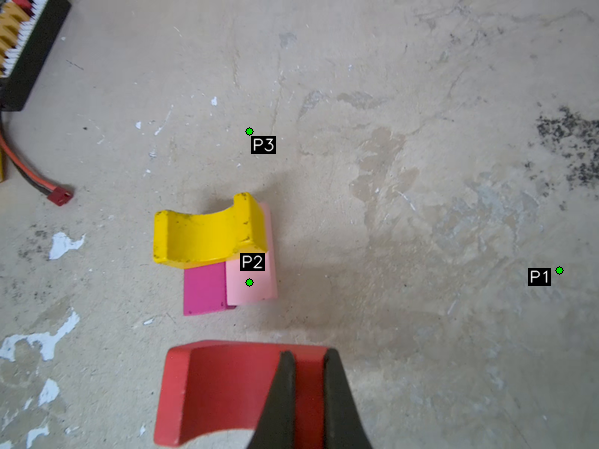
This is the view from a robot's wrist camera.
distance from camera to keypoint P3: 207 mm
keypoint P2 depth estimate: 157 mm
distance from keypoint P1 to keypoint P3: 226 mm
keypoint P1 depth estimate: 146 mm
